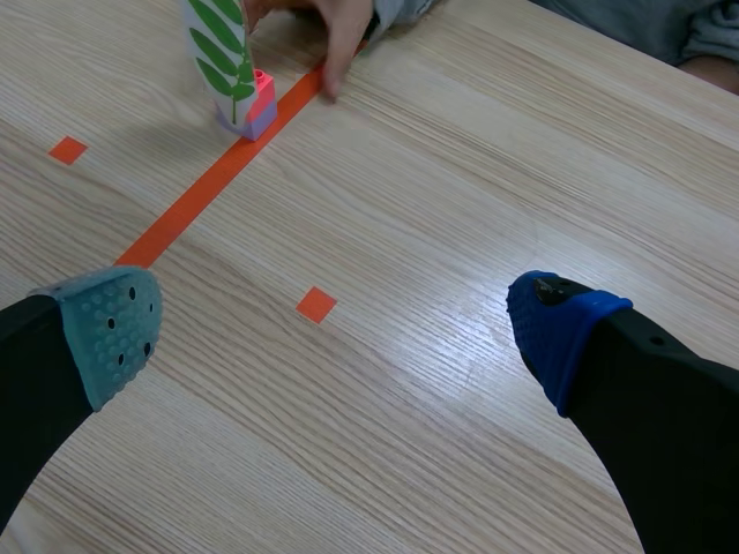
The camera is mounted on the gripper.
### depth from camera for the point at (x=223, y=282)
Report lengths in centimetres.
30.0 cm

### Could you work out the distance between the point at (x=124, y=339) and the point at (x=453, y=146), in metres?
0.323 m

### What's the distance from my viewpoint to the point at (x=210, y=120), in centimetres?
35.5 cm

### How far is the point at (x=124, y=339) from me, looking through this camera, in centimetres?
9.8 cm

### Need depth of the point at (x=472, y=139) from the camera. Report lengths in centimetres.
37.9 cm

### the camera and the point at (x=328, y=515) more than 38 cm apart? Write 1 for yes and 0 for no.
0

